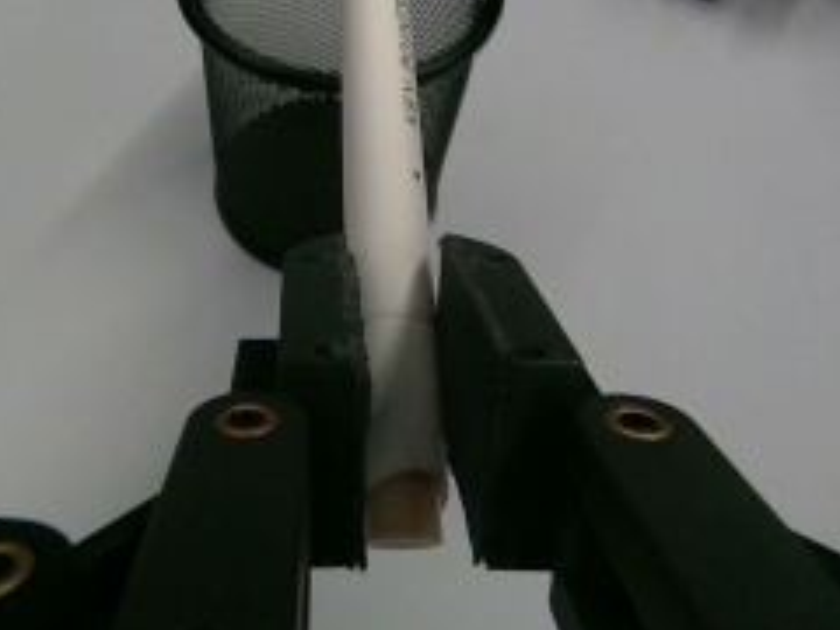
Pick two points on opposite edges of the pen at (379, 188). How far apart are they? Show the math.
True span ≈ 1.4 cm
Endpoints: (345, 191), (425, 185)
Span in pixels = √((425 − 345)² + (191 − 185)²) = 80 px
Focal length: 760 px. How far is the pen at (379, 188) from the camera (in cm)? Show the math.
Depth = focal length × true span ÷ span in pixels = 760 × 1.4 ÷ 80 = 13.3 cm
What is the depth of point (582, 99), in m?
0.33
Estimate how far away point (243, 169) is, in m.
0.24
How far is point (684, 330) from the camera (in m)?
0.26
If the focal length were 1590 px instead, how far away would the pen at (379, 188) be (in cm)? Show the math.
Depth = focal length × true span ÷ span in pixels = 1590 × 1.4 ÷ 80 = 27.8 cm
